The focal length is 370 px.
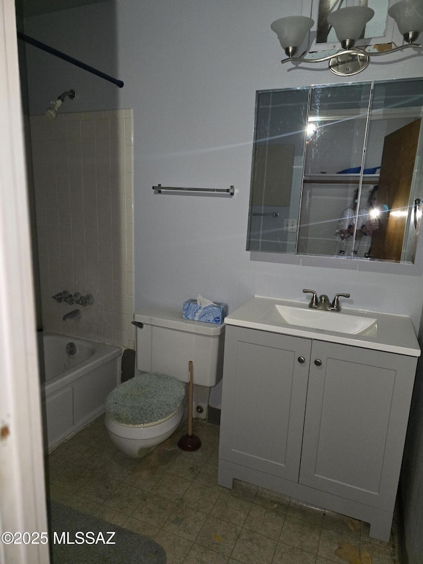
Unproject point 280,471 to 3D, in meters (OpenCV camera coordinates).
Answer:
(0.32, 0.87, 1.72)

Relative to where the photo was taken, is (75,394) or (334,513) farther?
(75,394)

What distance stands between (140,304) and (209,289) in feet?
1.69

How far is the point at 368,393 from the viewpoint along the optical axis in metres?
1.49

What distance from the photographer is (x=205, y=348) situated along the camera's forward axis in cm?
206

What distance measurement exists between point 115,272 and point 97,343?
52 centimetres

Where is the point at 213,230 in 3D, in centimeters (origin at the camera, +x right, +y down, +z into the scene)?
(1, -30, 216)

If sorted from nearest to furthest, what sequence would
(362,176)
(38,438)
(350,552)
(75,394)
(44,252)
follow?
(38,438), (350,552), (362,176), (75,394), (44,252)

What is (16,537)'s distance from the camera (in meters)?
0.49

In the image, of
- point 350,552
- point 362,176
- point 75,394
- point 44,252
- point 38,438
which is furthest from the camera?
point 44,252

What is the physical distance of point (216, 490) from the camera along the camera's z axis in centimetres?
184

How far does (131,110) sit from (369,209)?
1.47 metres

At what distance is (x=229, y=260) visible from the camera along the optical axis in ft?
7.06

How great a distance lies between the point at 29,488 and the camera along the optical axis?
0.49m

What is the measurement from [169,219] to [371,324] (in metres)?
1.26

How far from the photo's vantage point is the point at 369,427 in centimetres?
151

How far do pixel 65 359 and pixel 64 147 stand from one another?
143 cm

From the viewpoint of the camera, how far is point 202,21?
1.98 metres

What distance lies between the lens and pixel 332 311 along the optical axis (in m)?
1.86

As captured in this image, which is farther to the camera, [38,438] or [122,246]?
[122,246]

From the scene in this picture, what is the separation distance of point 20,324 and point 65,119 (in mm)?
2341

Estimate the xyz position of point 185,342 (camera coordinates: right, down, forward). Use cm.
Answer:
(-15, 34, 210)

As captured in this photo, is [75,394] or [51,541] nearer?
[51,541]
